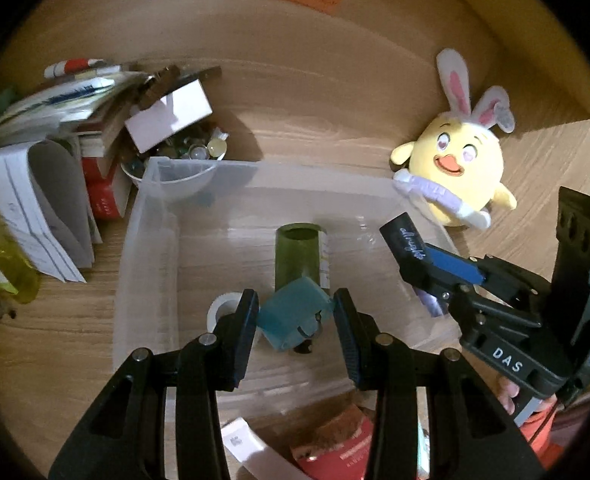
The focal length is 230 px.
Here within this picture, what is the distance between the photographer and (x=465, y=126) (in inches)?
9.22

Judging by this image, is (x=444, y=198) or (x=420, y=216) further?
(x=444, y=198)

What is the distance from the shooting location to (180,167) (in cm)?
15.3

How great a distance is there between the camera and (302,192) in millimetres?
206

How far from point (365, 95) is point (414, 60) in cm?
9.8

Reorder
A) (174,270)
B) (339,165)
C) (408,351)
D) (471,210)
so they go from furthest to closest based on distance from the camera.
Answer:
(339,165), (471,210), (174,270), (408,351)

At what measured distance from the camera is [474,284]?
0.134 m

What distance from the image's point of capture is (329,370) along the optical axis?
0.163 m

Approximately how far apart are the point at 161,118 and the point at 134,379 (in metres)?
0.183

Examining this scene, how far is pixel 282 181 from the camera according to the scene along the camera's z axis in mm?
189

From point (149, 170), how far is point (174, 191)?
3.8 centimetres

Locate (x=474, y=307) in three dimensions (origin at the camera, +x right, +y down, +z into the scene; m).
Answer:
(0.100, 0.038, 0.098)

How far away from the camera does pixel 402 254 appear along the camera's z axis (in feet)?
0.498

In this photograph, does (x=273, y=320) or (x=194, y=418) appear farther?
(x=273, y=320)

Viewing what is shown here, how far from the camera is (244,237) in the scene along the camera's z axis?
0.718 ft

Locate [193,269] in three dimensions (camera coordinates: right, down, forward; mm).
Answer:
(-87, 26, 184)

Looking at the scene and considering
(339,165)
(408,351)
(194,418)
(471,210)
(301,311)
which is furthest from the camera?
(339,165)

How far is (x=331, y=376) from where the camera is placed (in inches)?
6.31

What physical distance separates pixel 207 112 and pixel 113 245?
14.9cm

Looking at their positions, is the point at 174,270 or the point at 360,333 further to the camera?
the point at 174,270

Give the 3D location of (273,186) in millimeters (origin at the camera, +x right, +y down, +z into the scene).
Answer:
(-18, -45, 191)

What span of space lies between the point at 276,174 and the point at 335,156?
0.192m

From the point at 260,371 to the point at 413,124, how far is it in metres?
0.403
